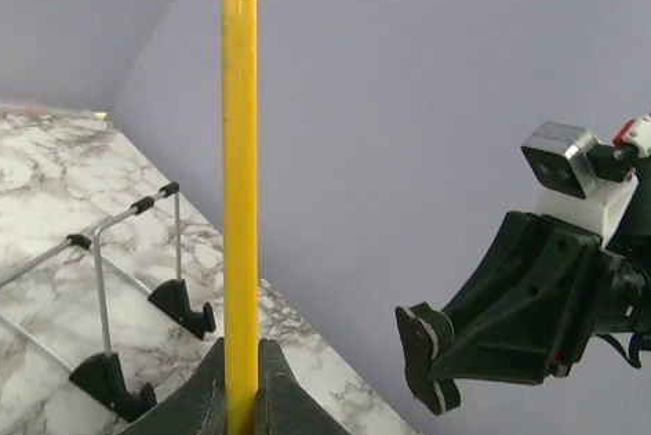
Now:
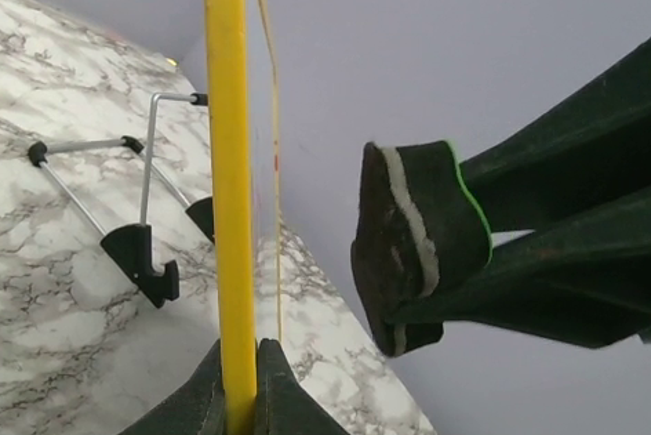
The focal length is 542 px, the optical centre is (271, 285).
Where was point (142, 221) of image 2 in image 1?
[107, 346]
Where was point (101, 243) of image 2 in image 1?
[70, 379]
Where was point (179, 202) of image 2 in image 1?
[140, 291]
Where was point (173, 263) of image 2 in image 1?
[147, 384]
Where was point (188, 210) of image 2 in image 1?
[150, 297]
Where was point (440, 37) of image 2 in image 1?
[371, 60]
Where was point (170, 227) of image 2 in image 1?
[135, 326]
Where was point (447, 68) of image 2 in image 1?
[383, 90]
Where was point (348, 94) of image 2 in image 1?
[288, 127]
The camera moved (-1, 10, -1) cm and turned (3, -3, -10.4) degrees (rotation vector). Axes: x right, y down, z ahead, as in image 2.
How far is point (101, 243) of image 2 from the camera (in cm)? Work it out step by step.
Match in image 1: (70, 379)
Lens distortion: small
Corrected for the turn = (70, 379) rotated by (-3, 3, 10.4) degrees = (84, 371)
Shift in y = 371 − 243 = 128 px
Pixels from centre = 371 − 285 = 86 px
Depth = (focal length × move down − pixels from centre × move ahead) ÷ shift = (542 × 10 − 86 × (-1)) ÷ 128 = (5420 − (-86)) ÷ 128 = 5506 ÷ 128 = 43.0 cm
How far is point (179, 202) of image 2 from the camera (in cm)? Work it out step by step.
Match in image 1: (140, 291)
Lens distortion: small
Corrected for the turn = (140, 291) rotated by (-3, 3, 10.4) degrees = (168, 298)
Shift in y = 298 − 202 = 96 px
Pixels from centre = 298 − 285 = 13 px
Depth = (focal length × move down − pixels from centre × move ahead) ÷ shift = (542 × 10 − 13 × (-1)) ÷ 96 = (5420 − (-13)) ÷ 96 = 5433 ÷ 96 = 56.6 cm
